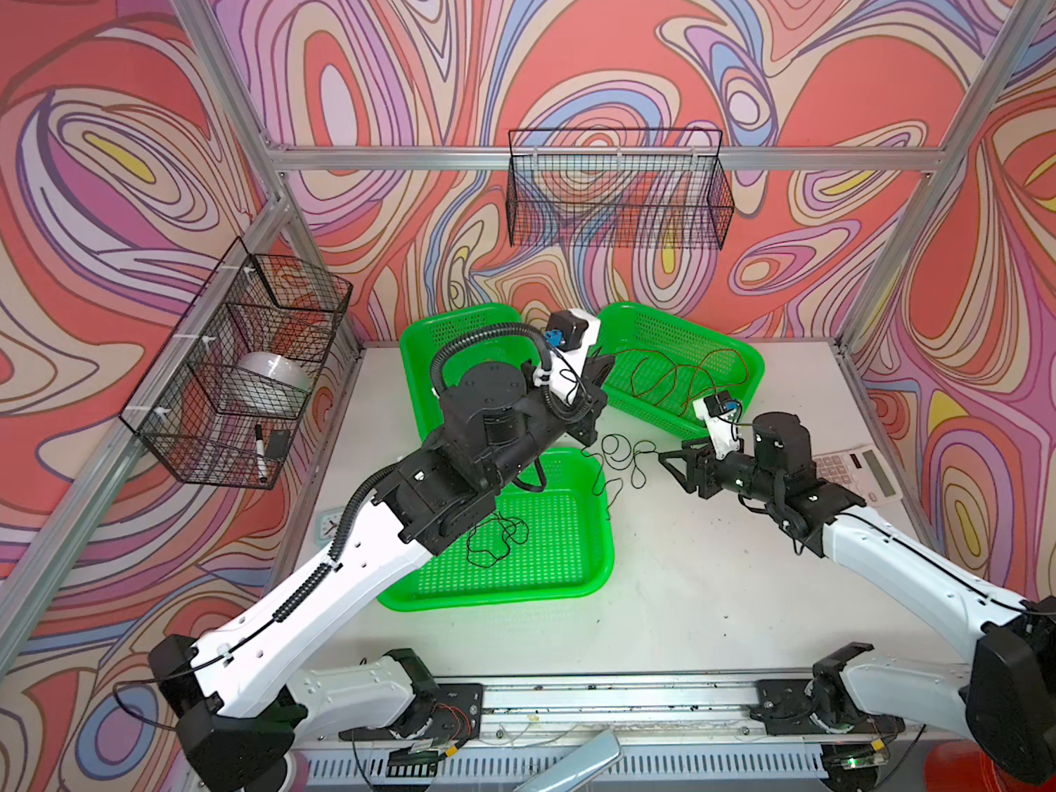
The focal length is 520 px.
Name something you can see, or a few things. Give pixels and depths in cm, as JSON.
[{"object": "silver metal bar", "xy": [584, 763], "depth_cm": 66.2}]
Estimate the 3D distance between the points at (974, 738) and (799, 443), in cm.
31.1
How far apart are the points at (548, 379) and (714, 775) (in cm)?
61.3
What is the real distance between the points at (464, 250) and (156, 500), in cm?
68.1
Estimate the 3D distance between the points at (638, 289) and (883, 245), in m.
0.53
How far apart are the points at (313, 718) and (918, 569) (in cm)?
59.3
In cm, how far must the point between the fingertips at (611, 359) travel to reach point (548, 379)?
13.0
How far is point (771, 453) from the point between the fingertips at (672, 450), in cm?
20.1
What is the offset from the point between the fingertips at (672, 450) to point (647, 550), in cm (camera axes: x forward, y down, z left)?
7.7, 18.5, 2.9
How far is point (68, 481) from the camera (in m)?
0.56
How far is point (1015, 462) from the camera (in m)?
0.79
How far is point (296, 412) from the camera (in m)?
0.75
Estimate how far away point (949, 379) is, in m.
0.94
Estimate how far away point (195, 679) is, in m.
0.38
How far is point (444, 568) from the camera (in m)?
0.88
